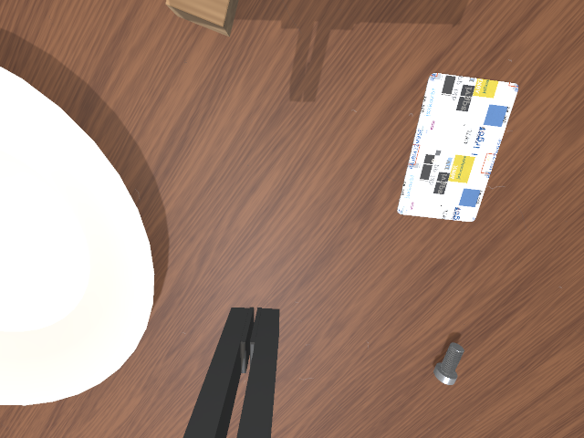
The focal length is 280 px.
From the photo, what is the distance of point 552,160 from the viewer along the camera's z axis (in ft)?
0.58

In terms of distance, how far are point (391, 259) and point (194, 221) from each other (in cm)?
14.0

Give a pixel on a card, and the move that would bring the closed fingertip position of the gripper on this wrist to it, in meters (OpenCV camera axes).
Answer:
(455, 146), offset (0.113, -0.076, 0.090)

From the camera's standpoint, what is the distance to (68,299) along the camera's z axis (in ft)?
0.66

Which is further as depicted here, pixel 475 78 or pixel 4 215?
pixel 4 215

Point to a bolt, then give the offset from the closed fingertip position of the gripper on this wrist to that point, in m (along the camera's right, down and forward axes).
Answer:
(449, 365), offset (0.131, 0.082, 0.129)

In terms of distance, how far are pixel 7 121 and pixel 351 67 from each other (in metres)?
0.20

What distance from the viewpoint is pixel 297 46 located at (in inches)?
6.15

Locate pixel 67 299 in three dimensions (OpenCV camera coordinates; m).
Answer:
(-0.163, 0.059, 0.201)

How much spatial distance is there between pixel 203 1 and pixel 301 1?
0.169 ft

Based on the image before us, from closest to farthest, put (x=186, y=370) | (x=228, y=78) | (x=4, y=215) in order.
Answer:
(x=228, y=78)
(x=4, y=215)
(x=186, y=370)

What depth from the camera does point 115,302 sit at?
192 mm

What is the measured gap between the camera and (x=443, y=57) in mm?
158

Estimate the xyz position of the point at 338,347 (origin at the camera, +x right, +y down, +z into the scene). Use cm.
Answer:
(3.7, 10.2, 22.0)

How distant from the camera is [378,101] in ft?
0.54

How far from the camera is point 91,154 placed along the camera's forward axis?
154 millimetres

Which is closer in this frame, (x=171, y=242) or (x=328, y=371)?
(x=171, y=242)

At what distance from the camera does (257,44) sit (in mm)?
156

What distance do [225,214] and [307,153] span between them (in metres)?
0.07
